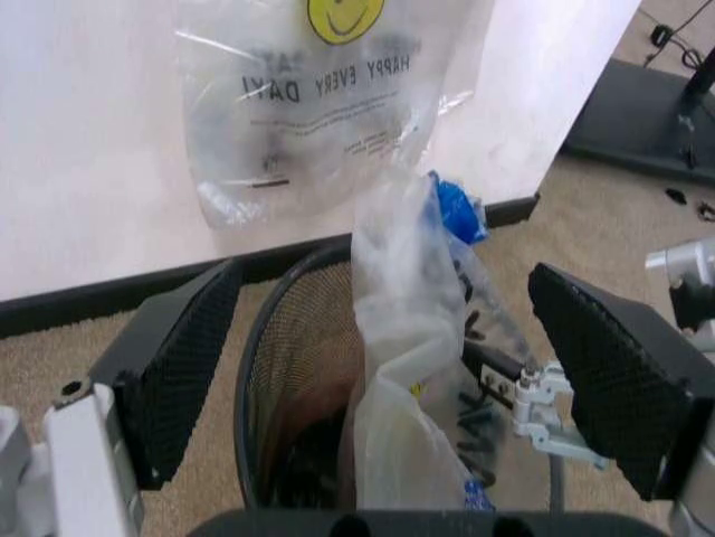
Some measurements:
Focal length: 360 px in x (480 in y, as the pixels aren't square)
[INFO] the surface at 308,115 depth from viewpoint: 361 mm.
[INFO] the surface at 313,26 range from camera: 321 mm.
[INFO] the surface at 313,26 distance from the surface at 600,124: 968 mm.
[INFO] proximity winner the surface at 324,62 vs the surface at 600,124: The surface at 324,62.
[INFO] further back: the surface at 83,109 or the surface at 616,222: The surface at 616,222.
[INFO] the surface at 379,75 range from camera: 406 mm.
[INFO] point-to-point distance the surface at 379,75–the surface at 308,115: 99 mm.
